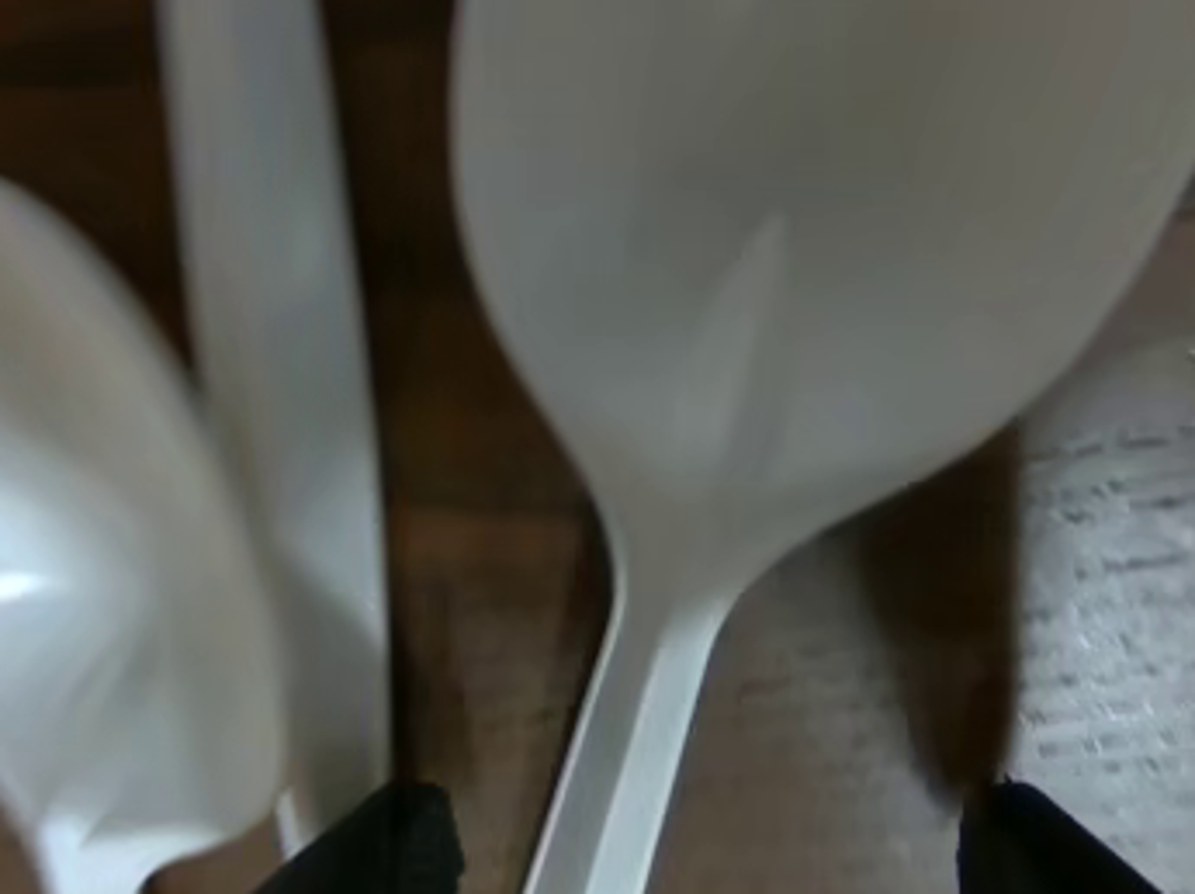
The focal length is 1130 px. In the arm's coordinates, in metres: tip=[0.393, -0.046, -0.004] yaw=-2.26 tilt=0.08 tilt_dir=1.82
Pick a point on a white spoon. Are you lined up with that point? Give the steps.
White spoon: at (19, 511)
Spot straight below the gripper: (682, 820)
Gap right in the image ~ -0.047 m
Gap up in the image ~ 0.032 m
Image right, in the arm's axes = (cos(yaw), sin(yaw)) = (cos(-2.26), sin(-2.26)) = (-0.636, -0.772)
Image up, in the arm's axes = (-sin(yaw), cos(yaw)) = (0.772, -0.636)
Move = gap right * image right + gap up * image up = -0.047 * (-0.636, -0.772) + 0.032 * (0.772, -0.636) = (0.055, 0.016) m
New position = tip + move = (0.393, -0.046) + (0.055, 0.016) = (0.448, -0.030) m
Length of the move = sqrt(0.055**2 + 0.016**2) = 0.057 m
Lined up (within 0.02 m)? 0.057 >= 0.02, so no
